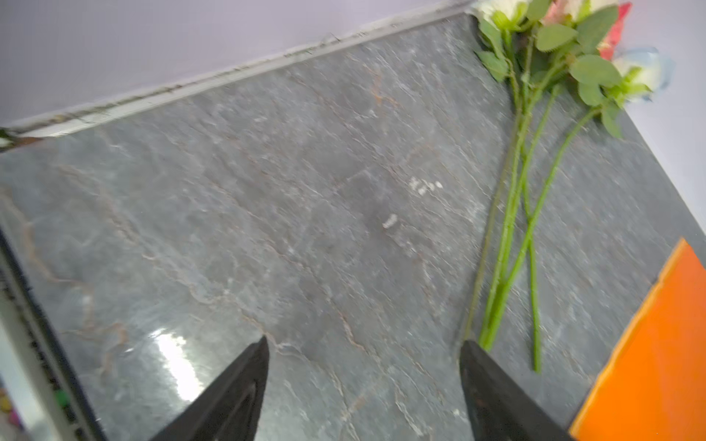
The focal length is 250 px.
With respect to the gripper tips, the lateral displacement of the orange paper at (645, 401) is 0.325 m right.
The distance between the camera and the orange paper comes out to 0.277 m.
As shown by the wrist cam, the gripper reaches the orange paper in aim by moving down.
